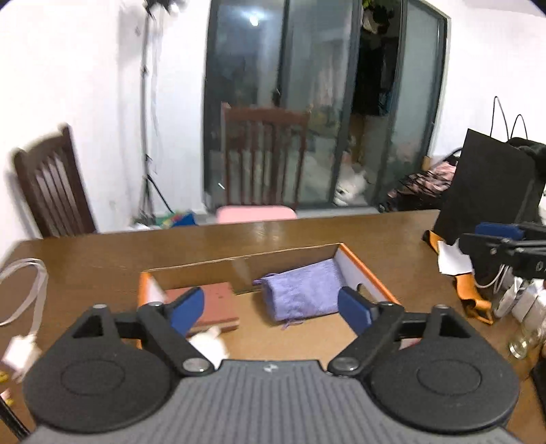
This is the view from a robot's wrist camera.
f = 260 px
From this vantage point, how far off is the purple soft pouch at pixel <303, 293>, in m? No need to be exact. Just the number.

0.4

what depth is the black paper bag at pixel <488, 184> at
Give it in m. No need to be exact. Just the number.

0.4

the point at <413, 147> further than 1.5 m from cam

yes

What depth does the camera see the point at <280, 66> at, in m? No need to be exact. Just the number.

1.6

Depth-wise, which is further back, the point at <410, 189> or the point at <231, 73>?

point at <410, 189>

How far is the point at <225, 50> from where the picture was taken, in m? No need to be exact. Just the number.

1.5

